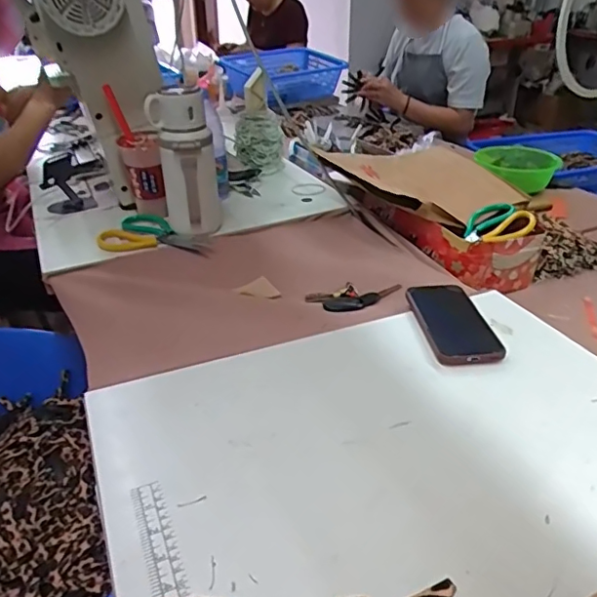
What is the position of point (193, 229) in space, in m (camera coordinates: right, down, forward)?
(-0.164, -0.107, 0.875)

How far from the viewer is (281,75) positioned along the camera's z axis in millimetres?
2104

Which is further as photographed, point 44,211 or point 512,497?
point 44,211

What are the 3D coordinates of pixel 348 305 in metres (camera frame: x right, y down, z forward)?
(0.067, 0.010, 0.752)

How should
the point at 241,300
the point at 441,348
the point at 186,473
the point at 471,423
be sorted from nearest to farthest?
the point at 186,473
the point at 471,423
the point at 441,348
the point at 241,300

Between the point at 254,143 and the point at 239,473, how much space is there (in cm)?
78.1

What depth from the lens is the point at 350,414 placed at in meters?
0.542

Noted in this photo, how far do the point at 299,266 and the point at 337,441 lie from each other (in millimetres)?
372

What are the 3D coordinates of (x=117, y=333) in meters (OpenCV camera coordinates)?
(-0.291, 0.056, 0.902)

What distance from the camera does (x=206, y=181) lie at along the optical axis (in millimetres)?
847

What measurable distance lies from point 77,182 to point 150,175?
0.288 meters

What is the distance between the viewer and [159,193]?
944 mm

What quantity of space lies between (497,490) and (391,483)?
9.5 cm

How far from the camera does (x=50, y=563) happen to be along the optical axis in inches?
28.52

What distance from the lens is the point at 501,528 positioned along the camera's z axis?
457 millimetres

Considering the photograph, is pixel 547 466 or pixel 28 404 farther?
pixel 28 404

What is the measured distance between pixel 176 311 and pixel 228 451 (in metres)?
0.417

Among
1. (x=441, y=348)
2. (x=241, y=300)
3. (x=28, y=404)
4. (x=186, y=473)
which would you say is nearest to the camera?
(x=186, y=473)

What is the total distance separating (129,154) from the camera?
0.866m

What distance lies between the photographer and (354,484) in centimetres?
47.5

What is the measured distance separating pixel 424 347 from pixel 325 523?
261 millimetres

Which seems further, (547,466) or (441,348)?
(441,348)

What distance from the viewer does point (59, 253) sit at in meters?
1.005
